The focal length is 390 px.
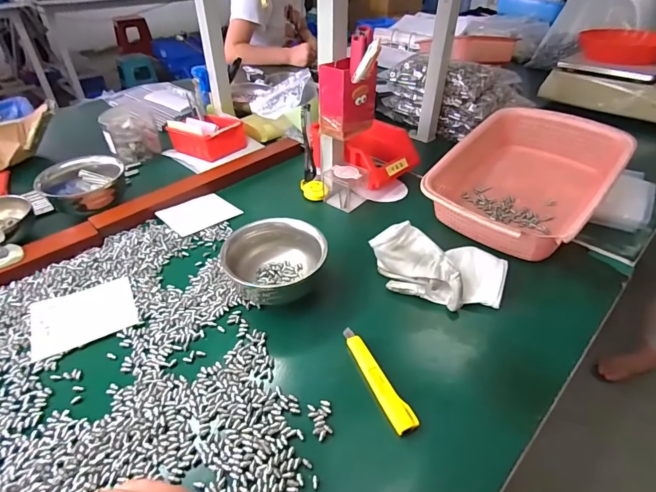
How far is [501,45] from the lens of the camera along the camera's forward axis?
1197 mm

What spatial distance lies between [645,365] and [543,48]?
1.064 m

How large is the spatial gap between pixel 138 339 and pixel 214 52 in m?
0.581

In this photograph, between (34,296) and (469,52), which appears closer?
(34,296)

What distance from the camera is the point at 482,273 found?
1.633 ft

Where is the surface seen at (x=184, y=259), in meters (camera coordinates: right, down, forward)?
(-0.206, 0.019, 0.557)

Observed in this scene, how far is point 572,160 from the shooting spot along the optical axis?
64.8 centimetres

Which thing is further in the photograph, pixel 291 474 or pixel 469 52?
pixel 469 52

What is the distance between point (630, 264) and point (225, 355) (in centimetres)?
54.4

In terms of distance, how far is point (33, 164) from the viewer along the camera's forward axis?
0.762 meters

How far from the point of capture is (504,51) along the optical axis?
120.9 centimetres

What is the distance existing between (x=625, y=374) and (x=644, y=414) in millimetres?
468

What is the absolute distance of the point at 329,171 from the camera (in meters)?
0.646

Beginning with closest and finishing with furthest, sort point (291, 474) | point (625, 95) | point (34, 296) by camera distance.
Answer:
point (291, 474) < point (34, 296) < point (625, 95)

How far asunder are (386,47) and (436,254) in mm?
1331

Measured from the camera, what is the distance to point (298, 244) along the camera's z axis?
49.3cm

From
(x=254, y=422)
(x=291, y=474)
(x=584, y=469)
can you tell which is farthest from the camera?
(x=584, y=469)

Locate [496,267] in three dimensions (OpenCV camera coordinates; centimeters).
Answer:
(21.7, 2.8, 50.1)

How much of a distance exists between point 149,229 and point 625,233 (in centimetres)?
71.1

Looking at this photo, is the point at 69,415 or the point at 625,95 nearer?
the point at 69,415

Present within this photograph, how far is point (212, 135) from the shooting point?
0.719 m

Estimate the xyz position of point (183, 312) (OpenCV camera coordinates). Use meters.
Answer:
(-0.176, 0.081, 0.473)

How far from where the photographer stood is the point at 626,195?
1.907 ft
